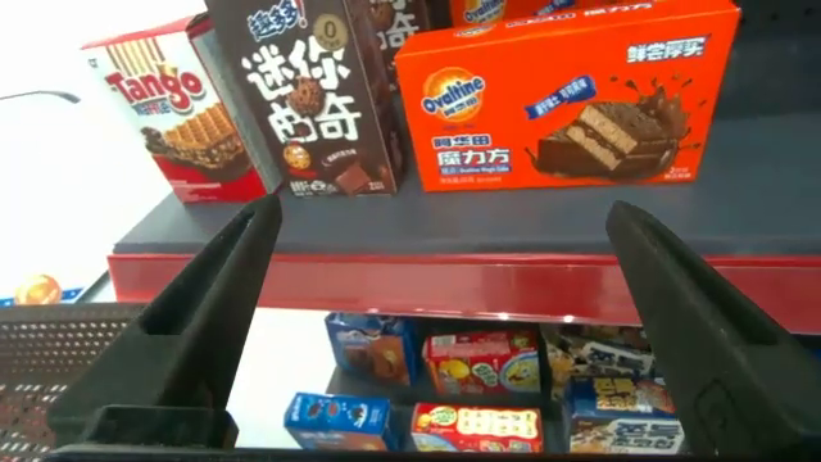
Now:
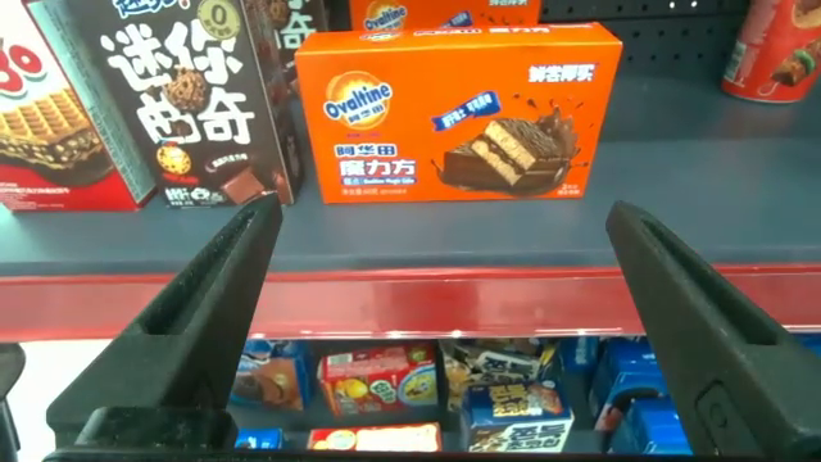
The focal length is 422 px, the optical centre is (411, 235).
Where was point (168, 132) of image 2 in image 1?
[292, 134]
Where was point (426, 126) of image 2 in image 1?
[519, 115]
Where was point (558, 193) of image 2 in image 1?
[665, 177]
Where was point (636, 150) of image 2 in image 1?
[771, 125]
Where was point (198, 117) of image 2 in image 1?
[315, 119]
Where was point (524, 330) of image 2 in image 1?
[623, 318]
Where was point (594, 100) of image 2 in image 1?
[705, 75]
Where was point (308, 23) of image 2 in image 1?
[411, 21]
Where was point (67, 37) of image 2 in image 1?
[218, 62]
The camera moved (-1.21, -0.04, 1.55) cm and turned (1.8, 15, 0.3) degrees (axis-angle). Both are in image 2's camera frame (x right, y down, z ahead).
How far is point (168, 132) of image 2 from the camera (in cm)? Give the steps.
In image 1: (292, 134)
Lens distortion: small
With the camera's turn undone = (292, 134) rotated by (-1.8, -15, -0.3) degrees = (161, 138)
Parallax in x = 161 - 168 = -7 px, too small to triangulate
Depth ≈ 25.4 cm
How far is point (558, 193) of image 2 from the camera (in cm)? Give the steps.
In image 1: (665, 177)
Lens distortion: small
With the camera's turn undone = (665, 177) rotated by (-1.8, -15, -0.3) degrees = (532, 195)
Parallax in x = 532 - 558 = -26 px
Pixels from centre = 532 - 411 = 121 px
Depth = (focal length · move right - pixels from centre · move ahead) / parallax = (422 · (-1.21) - 121 · 1.55) / (-26) = (-510.62 - 187.55) / (-26) = -698.17 / (-26) = 26.9 cm
